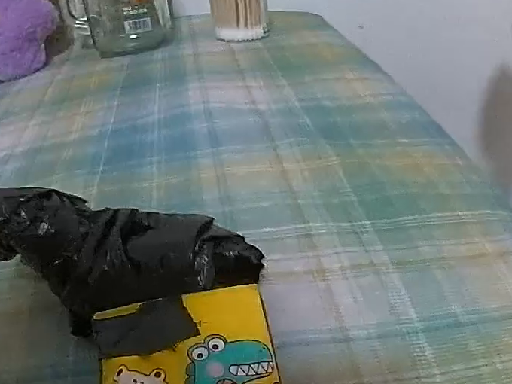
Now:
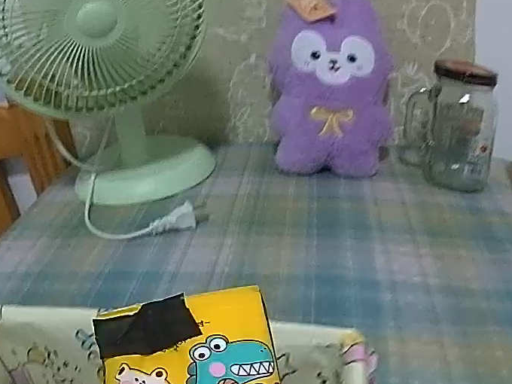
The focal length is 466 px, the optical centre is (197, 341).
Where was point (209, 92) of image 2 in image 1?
out of view
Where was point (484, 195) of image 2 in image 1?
[164, 48]
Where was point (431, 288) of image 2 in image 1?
[11, 156]
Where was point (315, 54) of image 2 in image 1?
out of view
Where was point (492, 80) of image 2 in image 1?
out of view
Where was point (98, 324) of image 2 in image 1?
moved
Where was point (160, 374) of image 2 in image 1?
moved
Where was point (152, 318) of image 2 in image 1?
moved
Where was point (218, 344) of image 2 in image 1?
moved
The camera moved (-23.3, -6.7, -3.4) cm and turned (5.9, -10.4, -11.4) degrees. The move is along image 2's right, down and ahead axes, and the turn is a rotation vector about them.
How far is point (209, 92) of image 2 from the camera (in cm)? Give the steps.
Same point in image 1: out of view, so can't triangulate
Depth by eye: about 54.7 cm
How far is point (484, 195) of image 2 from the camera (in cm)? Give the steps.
Same point in image 1: (164, 48)
Lens distortion: too large to triangulate
Depth by eye: about 43.3 cm
